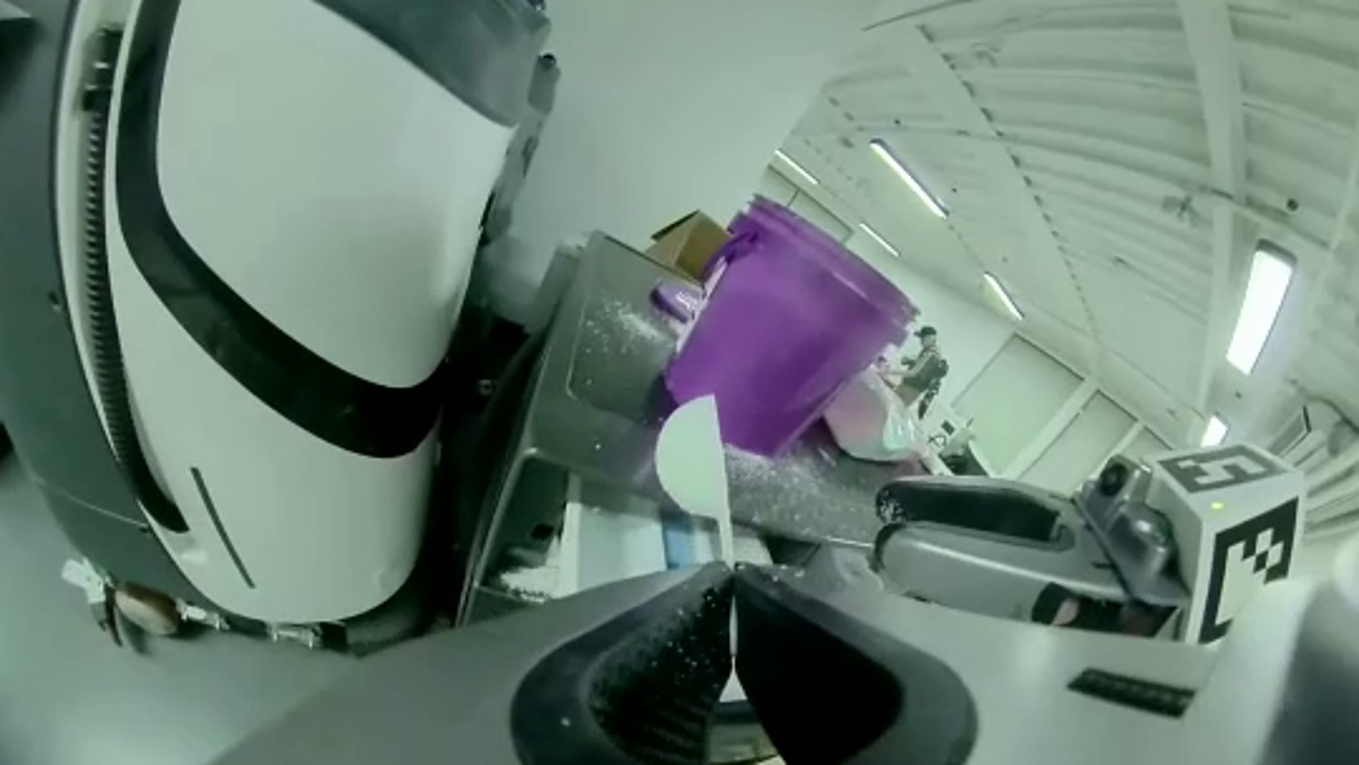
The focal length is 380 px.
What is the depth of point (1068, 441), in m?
4.091
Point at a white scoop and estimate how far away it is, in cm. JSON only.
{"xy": [693, 459], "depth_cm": 14.0}
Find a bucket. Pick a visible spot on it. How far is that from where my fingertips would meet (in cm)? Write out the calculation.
Where the fingertips would meet: at (750, 549), depth ~ 11.0 cm
Bucket: at (781, 356), depth ~ 25.5 cm
Ahead = object depth - fingertip depth = 25.5 - 11.0 = 14.5 cm
Right of the fingertips ~ 3.0 cm
Down from the fingertips ~ -6.6 cm
Straight-line distance = sqrt(ahead**2 + right**2 + down**2) = sqrt(14.5**2 + 3.0**2 + (-6.6)**2) = 16.2 cm
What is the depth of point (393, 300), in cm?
27.3
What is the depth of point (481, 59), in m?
0.226
